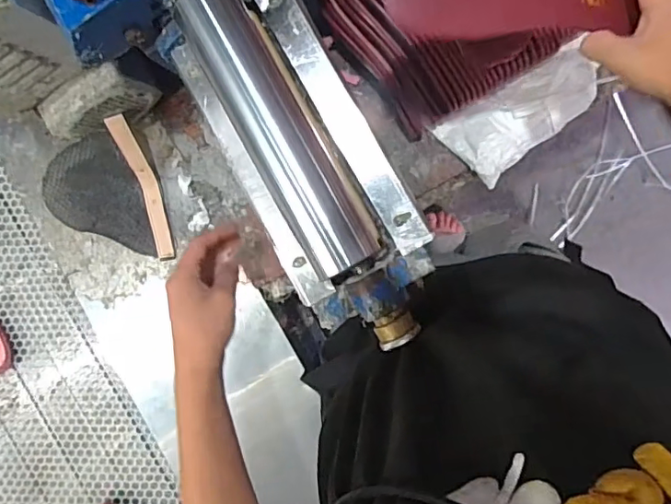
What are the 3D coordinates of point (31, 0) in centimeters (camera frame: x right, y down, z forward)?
(-27.3, -22.6, 44.0)

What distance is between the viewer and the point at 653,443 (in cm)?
25.0

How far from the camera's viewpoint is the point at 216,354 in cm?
48.9

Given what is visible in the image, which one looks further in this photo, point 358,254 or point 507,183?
point 507,183

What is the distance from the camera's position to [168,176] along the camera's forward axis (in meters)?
0.753

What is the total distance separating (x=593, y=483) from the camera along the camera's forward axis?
239mm

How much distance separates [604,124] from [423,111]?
3.228ft

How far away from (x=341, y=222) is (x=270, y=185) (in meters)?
0.062

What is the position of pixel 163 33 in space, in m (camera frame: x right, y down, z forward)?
(-0.160, -0.203, 0.466)

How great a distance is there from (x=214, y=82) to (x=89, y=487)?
29.98 inches

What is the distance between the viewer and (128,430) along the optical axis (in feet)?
2.774

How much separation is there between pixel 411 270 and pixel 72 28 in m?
0.345

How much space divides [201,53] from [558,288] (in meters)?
0.386

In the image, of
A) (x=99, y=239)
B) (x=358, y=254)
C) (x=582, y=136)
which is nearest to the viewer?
(x=358, y=254)

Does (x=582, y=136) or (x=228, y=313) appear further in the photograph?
(x=582, y=136)

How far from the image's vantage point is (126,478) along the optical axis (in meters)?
0.855

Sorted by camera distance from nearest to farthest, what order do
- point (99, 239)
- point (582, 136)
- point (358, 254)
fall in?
point (358, 254) < point (99, 239) < point (582, 136)

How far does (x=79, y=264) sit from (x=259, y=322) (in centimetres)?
28.6

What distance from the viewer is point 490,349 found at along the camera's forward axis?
390 mm

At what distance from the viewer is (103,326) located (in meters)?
0.796

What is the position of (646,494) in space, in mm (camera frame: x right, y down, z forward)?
(121, 94, 228)

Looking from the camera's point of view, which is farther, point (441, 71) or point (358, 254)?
point (441, 71)

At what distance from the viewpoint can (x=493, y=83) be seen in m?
0.644
